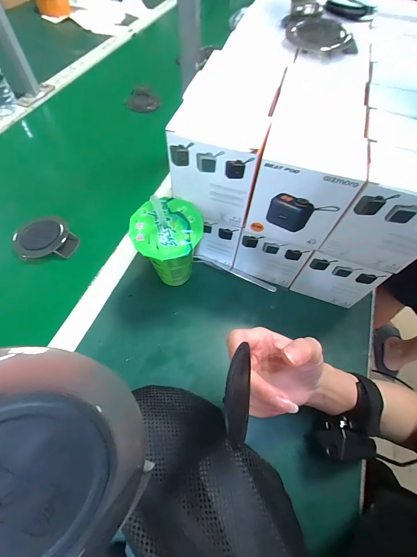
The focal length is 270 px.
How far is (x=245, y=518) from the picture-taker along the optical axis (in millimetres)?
242

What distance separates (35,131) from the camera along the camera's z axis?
65.9cm

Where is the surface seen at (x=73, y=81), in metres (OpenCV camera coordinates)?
(-0.357, -0.520, 0.703)

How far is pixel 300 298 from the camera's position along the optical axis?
428mm

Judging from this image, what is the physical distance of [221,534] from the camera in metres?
0.230

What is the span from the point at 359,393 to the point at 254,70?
394 mm

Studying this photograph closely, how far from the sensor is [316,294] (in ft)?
1.356

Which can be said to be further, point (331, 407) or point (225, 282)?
point (225, 282)

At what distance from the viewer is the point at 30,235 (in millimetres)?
446

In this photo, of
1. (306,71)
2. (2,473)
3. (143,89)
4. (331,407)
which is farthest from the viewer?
(143,89)

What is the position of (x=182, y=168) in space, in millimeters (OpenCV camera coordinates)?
(-29, -123, 298)

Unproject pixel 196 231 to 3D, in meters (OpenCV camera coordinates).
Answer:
(-0.014, -0.056, 0.320)

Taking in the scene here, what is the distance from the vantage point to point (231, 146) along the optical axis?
0.260m

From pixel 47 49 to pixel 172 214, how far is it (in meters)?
0.833

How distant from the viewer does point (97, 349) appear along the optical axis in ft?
1.200

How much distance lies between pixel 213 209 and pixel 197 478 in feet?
0.954

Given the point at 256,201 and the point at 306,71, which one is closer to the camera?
the point at 256,201

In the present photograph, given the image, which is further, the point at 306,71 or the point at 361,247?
the point at 306,71

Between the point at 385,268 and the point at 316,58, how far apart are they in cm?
29.5

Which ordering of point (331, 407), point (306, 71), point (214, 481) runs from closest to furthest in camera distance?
point (214, 481) < point (331, 407) < point (306, 71)

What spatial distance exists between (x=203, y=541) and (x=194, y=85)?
451mm

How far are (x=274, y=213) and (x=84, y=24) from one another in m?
1.025

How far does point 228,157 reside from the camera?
0.876ft
